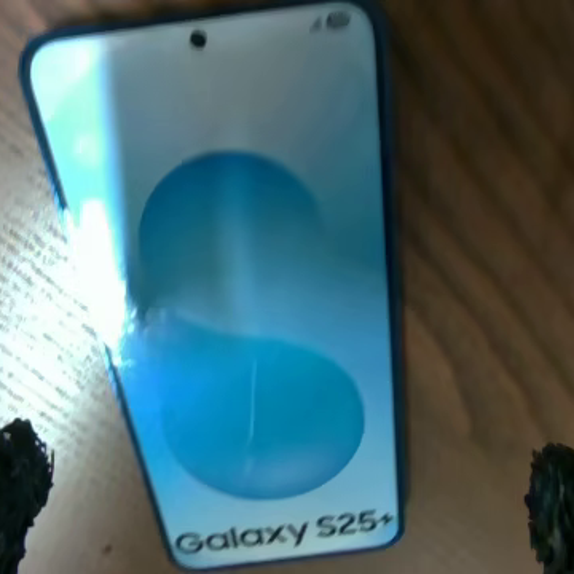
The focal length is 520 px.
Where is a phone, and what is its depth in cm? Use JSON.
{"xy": [211, 117], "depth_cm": 11.4}
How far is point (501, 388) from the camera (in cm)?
15.5
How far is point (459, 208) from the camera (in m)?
0.13
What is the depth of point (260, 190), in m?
0.12
